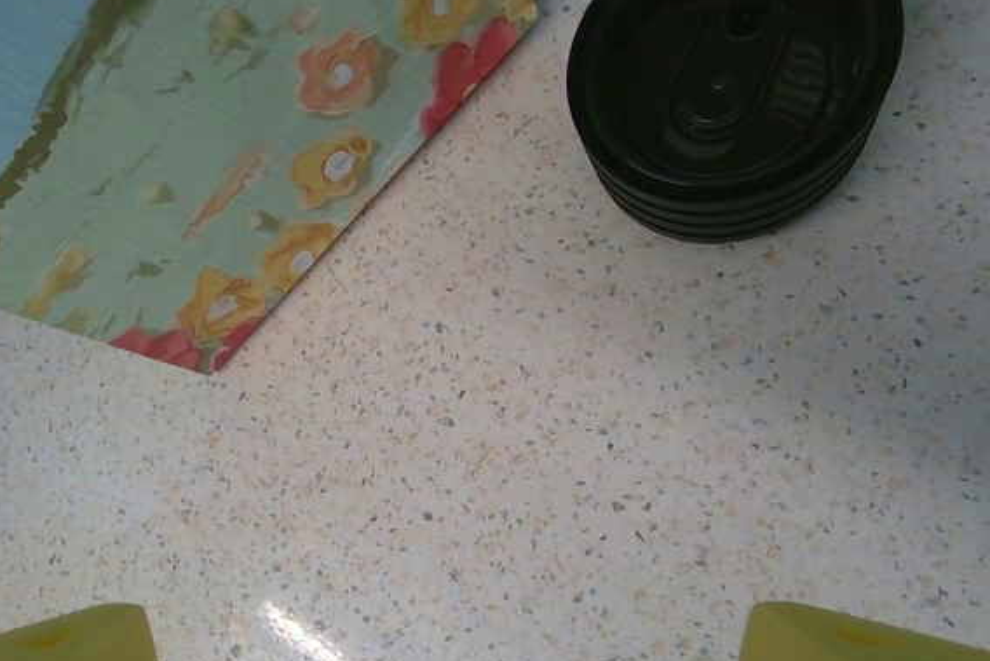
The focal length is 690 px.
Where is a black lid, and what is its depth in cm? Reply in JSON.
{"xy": [729, 79], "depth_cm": 21.0}
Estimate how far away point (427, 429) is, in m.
0.268
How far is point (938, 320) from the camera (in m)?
0.211
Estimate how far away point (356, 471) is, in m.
0.276
